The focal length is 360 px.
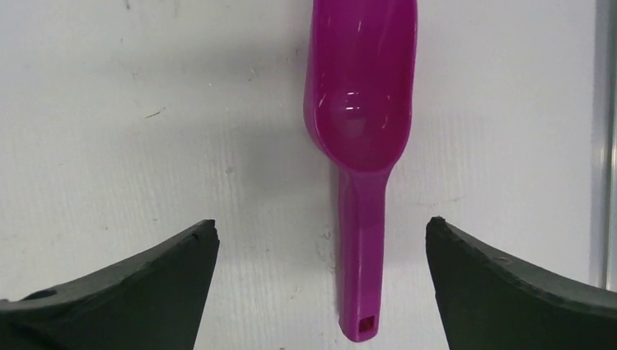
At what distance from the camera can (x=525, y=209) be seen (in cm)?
23.7

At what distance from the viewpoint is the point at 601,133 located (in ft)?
0.762

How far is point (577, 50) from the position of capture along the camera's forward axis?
0.225 meters

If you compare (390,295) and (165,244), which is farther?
(390,295)

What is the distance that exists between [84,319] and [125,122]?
0.186 metres

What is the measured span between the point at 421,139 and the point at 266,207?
111 millimetres

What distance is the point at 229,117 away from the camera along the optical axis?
0.749ft

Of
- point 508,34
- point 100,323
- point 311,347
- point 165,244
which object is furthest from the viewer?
point 311,347

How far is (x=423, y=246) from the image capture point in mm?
239

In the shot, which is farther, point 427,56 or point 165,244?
point 427,56

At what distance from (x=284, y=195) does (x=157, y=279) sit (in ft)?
0.461

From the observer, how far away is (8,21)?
0.726 feet

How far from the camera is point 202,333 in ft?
0.800

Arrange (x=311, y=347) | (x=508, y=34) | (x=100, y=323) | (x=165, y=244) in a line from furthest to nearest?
(x=311, y=347) > (x=508, y=34) > (x=165, y=244) > (x=100, y=323)

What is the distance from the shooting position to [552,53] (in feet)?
0.738

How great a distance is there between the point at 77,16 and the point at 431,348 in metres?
0.317

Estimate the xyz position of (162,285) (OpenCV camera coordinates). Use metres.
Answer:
(-0.040, 0.031, 0.099)

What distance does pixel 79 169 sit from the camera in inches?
9.10

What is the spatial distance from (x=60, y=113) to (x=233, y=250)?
13.7 cm

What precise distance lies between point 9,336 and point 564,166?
285 millimetres

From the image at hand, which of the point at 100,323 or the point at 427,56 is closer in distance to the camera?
the point at 100,323

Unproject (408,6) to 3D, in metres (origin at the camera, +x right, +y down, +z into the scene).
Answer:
(0.051, -0.086, 0.180)

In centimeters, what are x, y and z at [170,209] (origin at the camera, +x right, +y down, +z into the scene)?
(-9.0, 2.2, 23.4)
